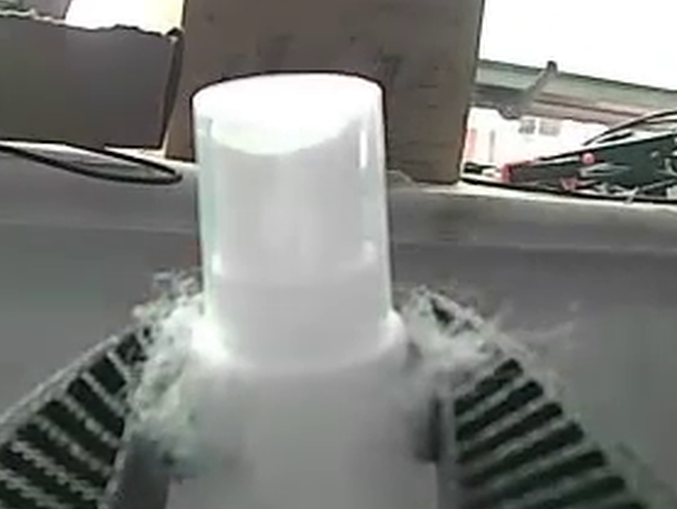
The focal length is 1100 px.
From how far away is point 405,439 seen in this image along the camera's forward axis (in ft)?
0.39

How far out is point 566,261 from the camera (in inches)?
27.44

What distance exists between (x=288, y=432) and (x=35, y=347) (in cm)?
38.9

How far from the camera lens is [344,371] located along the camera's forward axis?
0.386 ft

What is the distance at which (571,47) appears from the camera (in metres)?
1.19

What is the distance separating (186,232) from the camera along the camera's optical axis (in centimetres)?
52.7

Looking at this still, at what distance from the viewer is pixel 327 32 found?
607 mm

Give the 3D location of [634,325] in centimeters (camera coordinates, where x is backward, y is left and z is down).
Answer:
(-74.1, -19.2, 4.5)

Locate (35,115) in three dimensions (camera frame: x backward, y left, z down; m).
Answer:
(-0.494, 0.139, -0.063)

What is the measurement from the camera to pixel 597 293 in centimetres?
71.6

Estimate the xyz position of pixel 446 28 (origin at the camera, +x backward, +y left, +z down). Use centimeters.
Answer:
(-64.9, -6.4, -13.4)

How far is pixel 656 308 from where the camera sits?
29.47 inches

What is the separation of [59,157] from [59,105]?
0.082ft

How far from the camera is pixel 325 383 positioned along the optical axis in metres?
0.12
